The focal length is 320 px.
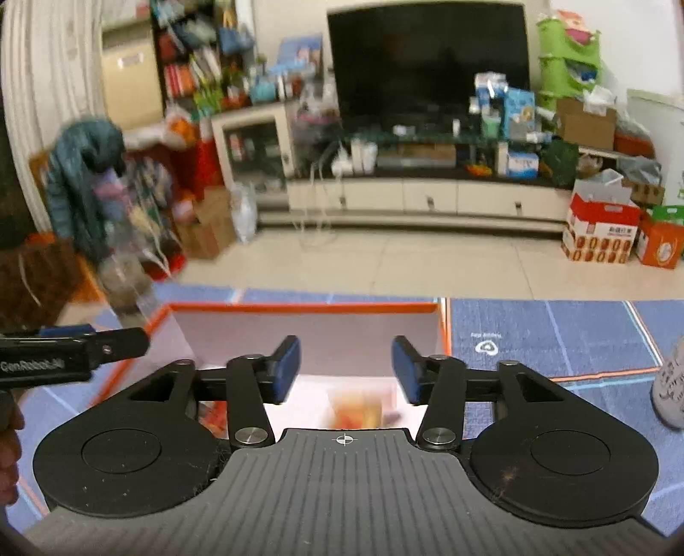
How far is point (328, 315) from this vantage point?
28.5 centimetres

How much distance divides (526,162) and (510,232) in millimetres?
346

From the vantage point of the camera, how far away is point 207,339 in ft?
1.073

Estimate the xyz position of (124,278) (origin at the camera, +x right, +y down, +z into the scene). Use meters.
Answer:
(-0.313, 0.014, 0.363)

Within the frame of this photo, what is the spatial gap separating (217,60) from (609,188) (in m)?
2.230

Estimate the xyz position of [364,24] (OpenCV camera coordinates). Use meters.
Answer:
(0.073, -1.234, 1.262)

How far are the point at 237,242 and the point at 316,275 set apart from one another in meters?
0.584

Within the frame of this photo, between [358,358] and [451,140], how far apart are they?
1277 millimetres

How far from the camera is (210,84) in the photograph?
1.639 metres

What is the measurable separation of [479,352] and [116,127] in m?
1.603

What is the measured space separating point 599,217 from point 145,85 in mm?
2792

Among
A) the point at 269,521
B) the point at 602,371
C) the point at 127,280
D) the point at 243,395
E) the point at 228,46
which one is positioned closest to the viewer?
the point at 269,521

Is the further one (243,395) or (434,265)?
(434,265)

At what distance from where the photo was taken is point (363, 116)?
1547mm

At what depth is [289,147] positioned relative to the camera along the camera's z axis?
1.526 m

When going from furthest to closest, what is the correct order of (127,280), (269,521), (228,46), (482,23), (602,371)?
(228,46) > (482,23) > (127,280) > (602,371) > (269,521)

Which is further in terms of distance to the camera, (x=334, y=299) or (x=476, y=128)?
(x=476, y=128)

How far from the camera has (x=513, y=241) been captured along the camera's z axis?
1332 mm

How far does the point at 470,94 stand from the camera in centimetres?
132.0

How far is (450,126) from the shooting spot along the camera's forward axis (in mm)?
1356

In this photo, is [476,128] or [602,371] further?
[476,128]

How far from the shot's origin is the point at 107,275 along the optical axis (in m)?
0.359

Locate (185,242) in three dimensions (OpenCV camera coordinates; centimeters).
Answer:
(-82.0, -13.1, 144.4)
